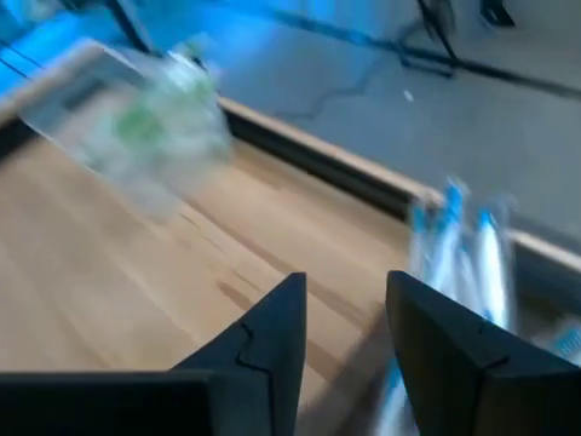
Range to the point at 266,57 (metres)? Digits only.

2.183

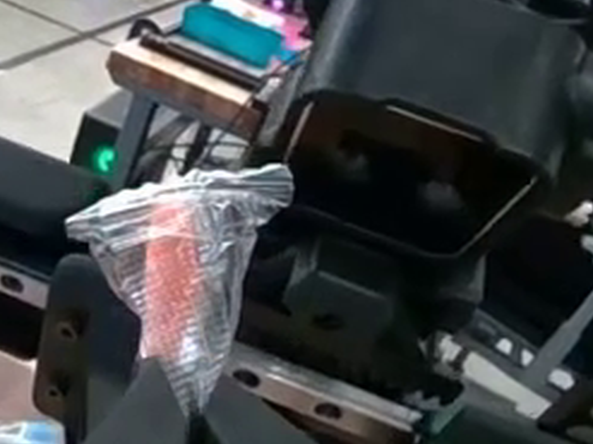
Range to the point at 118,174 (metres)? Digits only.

1.919

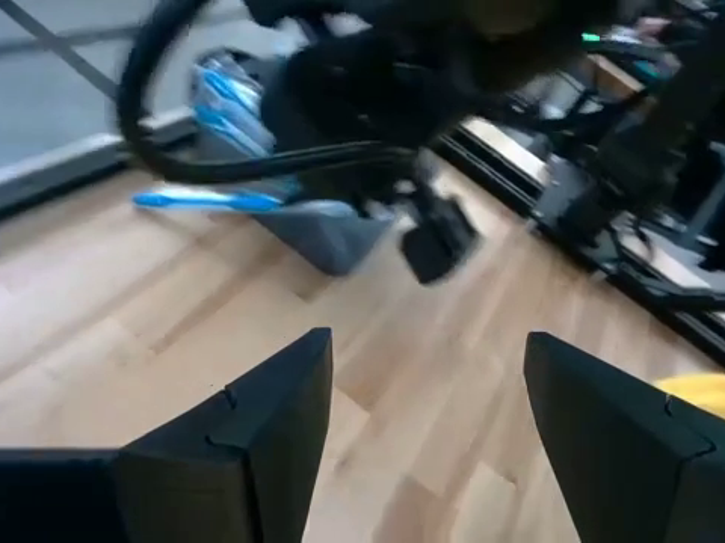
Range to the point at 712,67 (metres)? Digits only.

0.400

